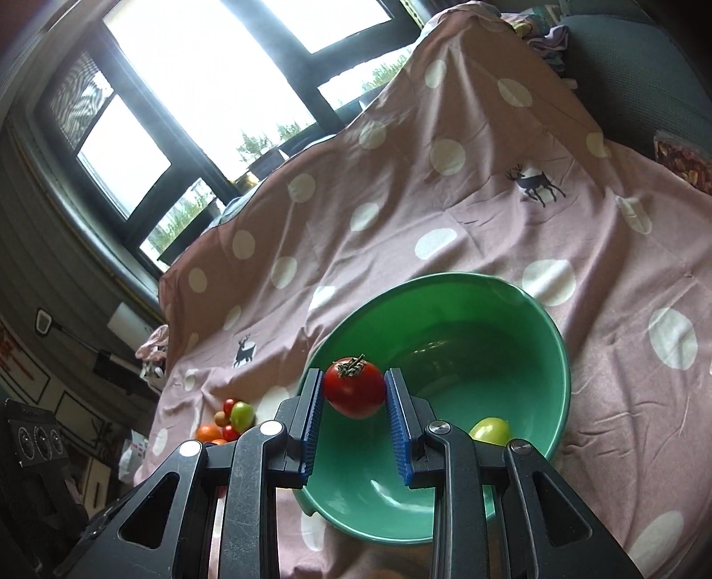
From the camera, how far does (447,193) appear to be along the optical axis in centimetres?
43.3

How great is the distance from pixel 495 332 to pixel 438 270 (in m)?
0.14

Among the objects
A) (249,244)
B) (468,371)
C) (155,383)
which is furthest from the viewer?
(155,383)

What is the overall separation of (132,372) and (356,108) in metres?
1.81

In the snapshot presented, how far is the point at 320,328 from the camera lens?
35.5cm

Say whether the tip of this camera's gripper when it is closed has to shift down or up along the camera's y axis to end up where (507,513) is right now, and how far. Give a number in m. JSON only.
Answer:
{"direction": "down", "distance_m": 0.022}

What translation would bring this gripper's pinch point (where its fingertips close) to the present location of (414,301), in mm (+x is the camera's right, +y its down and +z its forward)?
(54, -40, 122)

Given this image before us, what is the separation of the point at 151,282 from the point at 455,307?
1.60m

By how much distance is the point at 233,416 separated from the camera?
0.34 metres

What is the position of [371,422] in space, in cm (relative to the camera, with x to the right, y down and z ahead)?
(1.6, 11.3, 24.9)

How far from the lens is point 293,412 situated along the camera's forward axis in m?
0.09

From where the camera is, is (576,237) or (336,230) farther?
(336,230)

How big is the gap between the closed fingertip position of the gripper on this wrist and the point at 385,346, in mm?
146

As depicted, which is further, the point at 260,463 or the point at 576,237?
the point at 576,237

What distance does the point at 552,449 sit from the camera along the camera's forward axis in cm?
9.3

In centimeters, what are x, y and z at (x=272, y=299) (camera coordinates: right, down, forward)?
(-17.1, -1.3, 55.3)

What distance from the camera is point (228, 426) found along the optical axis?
13.59 inches

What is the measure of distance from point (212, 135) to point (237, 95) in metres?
0.23

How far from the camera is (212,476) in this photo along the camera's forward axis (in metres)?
0.06

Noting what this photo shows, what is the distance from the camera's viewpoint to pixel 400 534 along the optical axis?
4.55 inches

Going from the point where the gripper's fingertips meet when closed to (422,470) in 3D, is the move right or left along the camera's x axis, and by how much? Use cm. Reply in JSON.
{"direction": "right", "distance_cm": 1.8}

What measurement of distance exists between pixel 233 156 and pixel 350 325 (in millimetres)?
1290

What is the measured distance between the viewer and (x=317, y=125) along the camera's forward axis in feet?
3.48

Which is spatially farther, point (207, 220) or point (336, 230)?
point (207, 220)

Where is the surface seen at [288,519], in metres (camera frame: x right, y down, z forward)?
(-0.070, 0.222, 0.217)

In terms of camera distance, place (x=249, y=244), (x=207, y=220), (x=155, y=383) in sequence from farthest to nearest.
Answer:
(x=207, y=220) → (x=155, y=383) → (x=249, y=244)

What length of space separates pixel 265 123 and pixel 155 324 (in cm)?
114.9
